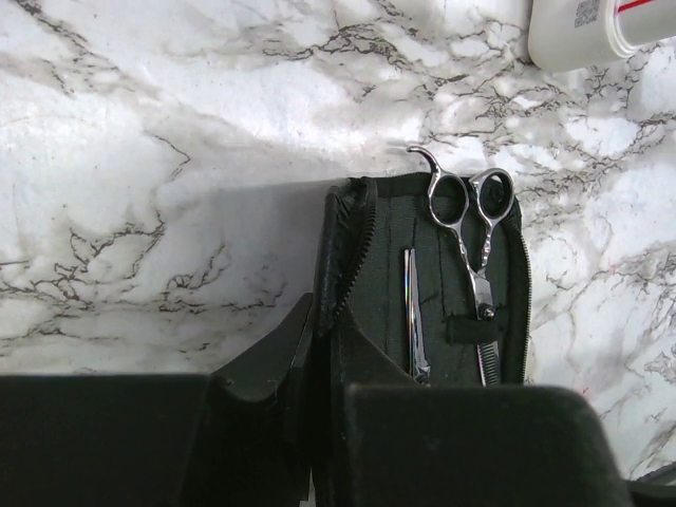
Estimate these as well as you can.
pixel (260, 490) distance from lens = 5.5 cm.
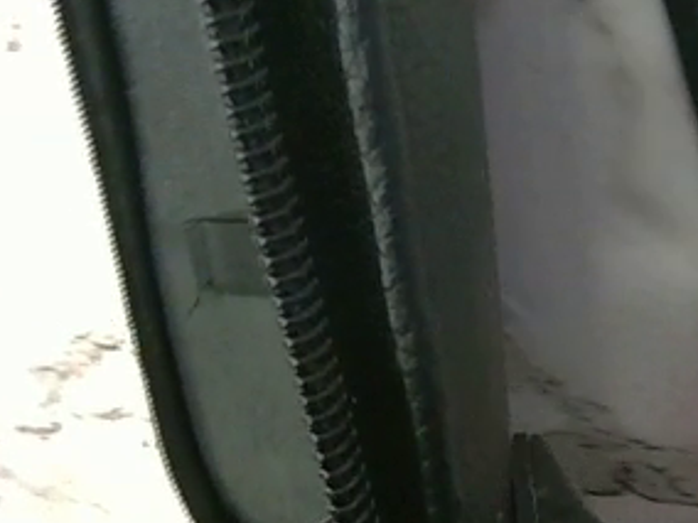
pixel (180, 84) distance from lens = 21.3 cm.
